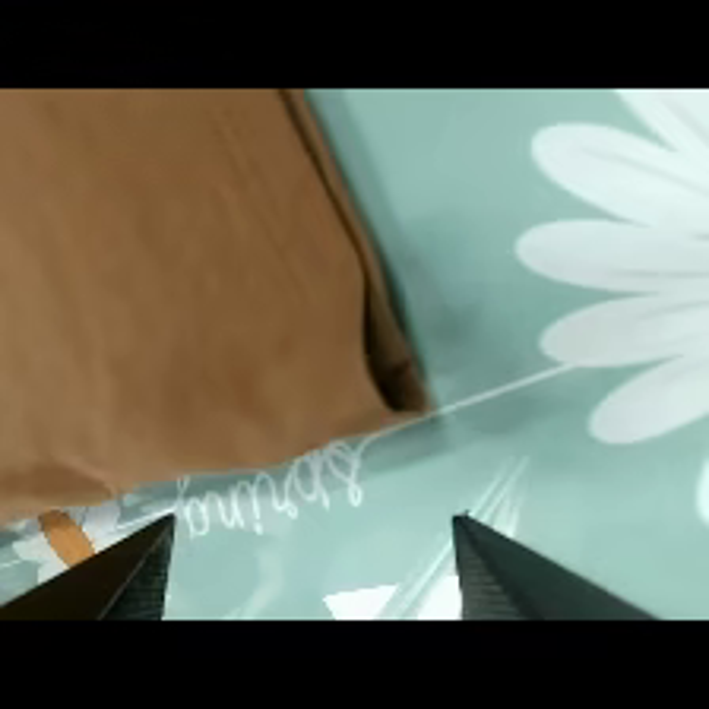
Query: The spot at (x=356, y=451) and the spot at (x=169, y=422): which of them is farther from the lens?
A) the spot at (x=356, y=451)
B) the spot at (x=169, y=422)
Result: B) the spot at (x=169, y=422)
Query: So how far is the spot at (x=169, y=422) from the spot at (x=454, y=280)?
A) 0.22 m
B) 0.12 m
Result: B) 0.12 m
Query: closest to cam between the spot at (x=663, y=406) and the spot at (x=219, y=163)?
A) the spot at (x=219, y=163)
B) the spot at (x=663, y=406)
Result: B) the spot at (x=663, y=406)
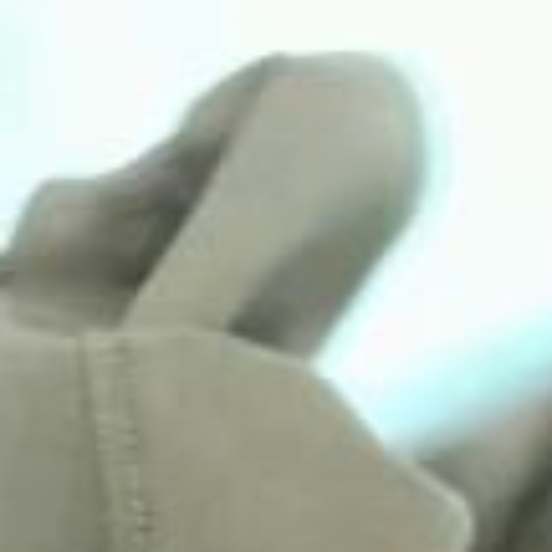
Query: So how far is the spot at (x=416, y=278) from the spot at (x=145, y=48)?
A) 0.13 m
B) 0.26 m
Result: A) 0.13 m
